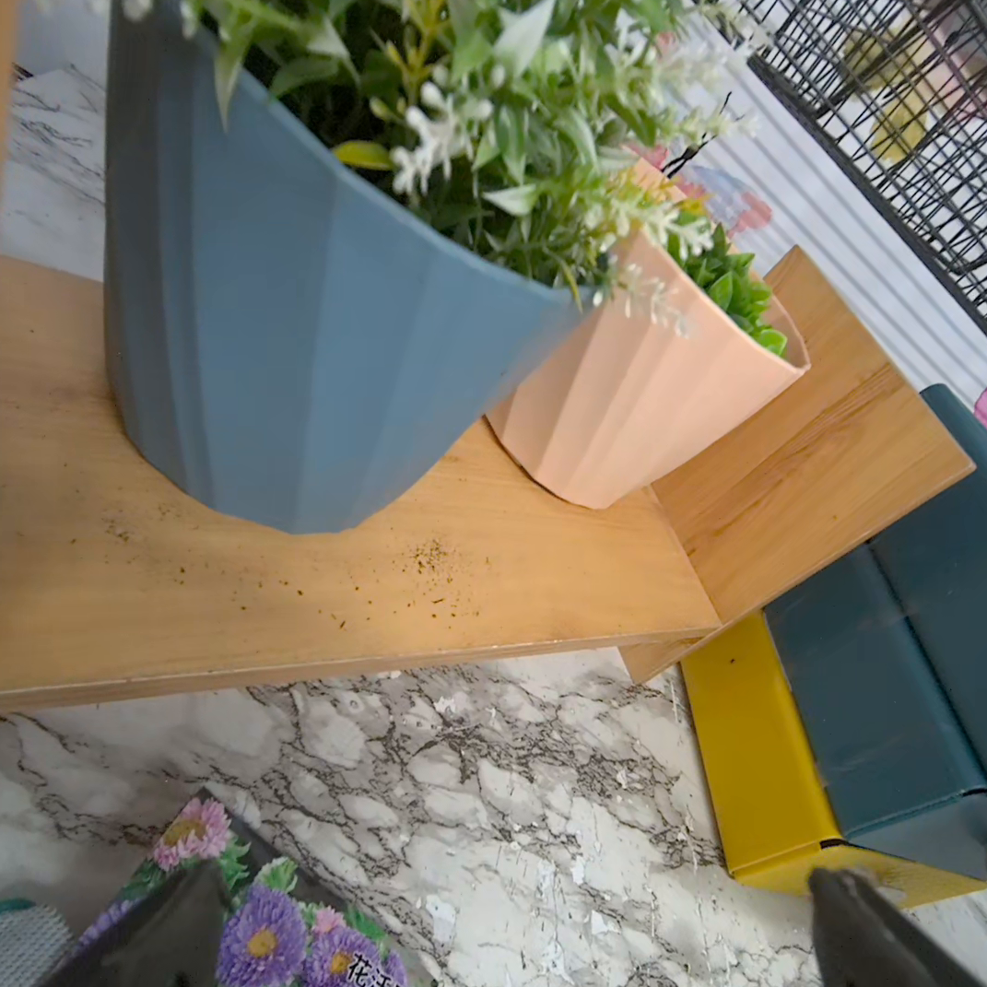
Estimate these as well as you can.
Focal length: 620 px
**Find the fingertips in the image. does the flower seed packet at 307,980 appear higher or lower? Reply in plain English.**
The flower seed packet at 307,980 is lower in the image.

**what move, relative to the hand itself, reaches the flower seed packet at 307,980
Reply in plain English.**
Travel 6.6 cm to the left, 12.0 cm down and 5.8 cm forward.

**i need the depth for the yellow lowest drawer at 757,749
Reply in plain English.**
Depth: 36.9 cm.

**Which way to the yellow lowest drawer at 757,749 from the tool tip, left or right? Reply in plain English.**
Easy: right.

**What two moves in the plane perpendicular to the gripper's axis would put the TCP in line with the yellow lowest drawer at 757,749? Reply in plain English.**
Aligning the claw with the yellow lowest drawer at 757,749 in the gripper's frame takes 14.6 cm to the right and 17.8 cm down.

